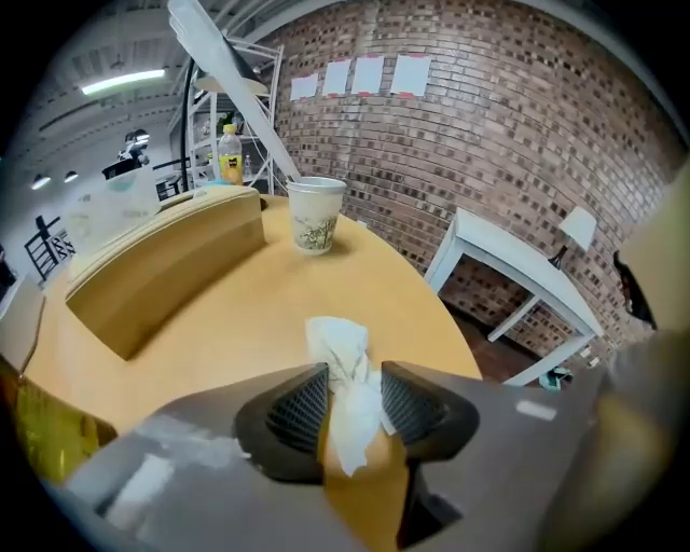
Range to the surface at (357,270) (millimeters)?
221

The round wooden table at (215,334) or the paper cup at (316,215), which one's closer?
round wooden table

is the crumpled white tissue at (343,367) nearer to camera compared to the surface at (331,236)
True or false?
True

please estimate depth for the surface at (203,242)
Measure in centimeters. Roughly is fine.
14

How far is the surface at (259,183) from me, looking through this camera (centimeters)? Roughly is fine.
165

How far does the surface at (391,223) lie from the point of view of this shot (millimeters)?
1159

